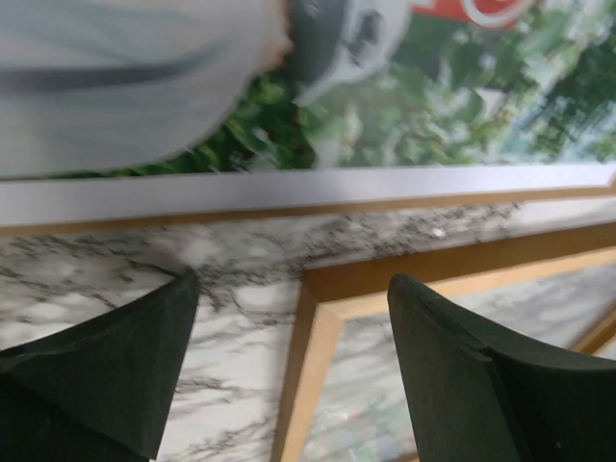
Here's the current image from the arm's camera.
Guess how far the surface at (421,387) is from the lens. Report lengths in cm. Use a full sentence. The surface at (421,387) has a depth from the camera of 11cm.
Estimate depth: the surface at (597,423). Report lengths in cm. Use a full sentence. In camera coordinates, the surface at (597,423) has a depth of 5cm.
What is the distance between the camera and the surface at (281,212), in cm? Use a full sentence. From the viewpoint of this photo, the surface at (281,212) is 14cm away.
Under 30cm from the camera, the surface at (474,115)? yes
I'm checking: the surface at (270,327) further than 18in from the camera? no
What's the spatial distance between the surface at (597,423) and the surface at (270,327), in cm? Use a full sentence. The 3D distance between the surface at (597,423) and the surface at (270,327) comes to 16cm.
